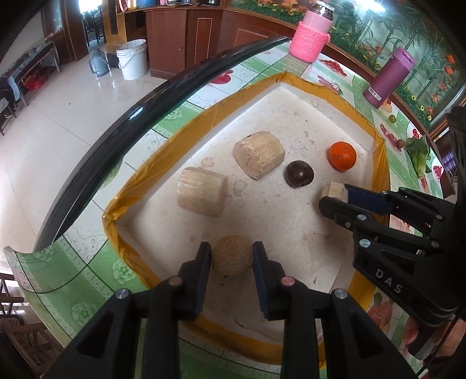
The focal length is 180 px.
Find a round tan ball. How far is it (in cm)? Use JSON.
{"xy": [232, 253], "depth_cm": 11.1}
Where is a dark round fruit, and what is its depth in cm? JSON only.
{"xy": [298, 173], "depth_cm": 15.2}
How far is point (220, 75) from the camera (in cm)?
21.8
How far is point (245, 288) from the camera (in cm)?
12.5
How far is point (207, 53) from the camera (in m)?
1.039
